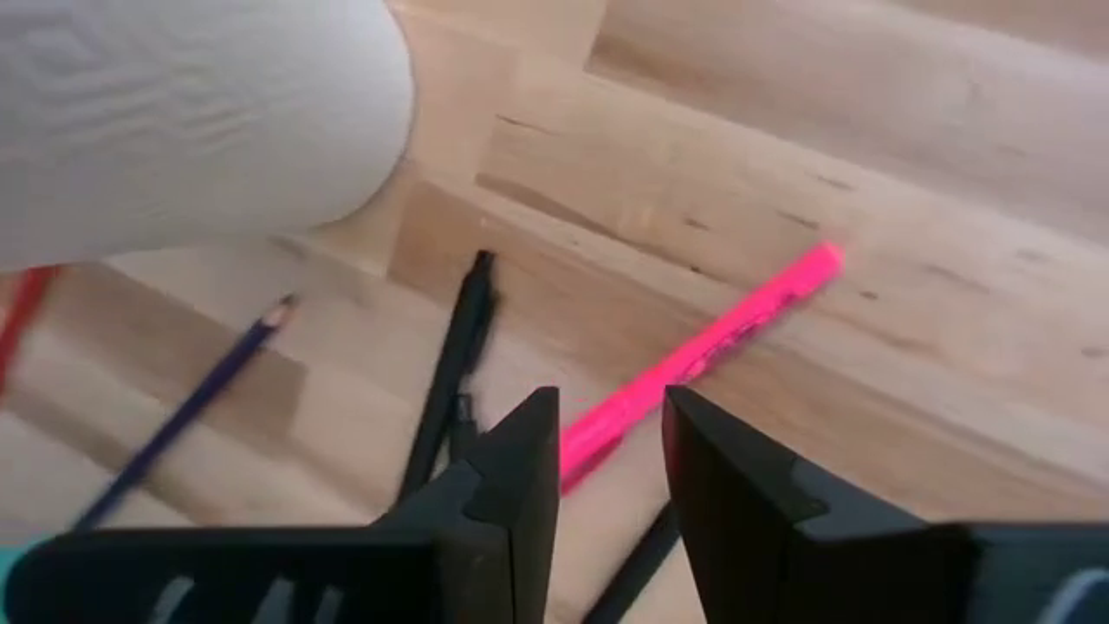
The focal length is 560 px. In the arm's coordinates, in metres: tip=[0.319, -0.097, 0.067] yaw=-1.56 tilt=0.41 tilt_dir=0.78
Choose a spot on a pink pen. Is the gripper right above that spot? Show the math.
Pink pen: at (700, 357)
Spot straight below the gripper: (665, 355)
Gap right in the image: about 0.011 m
Gap up in the image: about 0.000 m
Image right, in the arm's axes = (cos(yaw), sin(yaw)) = (cos(-1.56), sin(-1.56)) = (0.011, -1.000)
Image up, in the arm's axes = (-sin(yaw), cos(yaw)) = (1.000, 0.011)
Move = gap right * image right + gap up * image up = 0.011 * (0.011, -1.000) + 0.000 * (1.000, 0.011) = (0.000, -0.011) m
Goal = tip + move = (0.319, -0.097) + (0.000, -0.011) = (0.319, -0.108) m
Distance to move = sqrt(0.000^2 + (-0.011)^2) = 0.011 m
Lined up (within 0.02 m)? 0.011 < 0.02, so yes
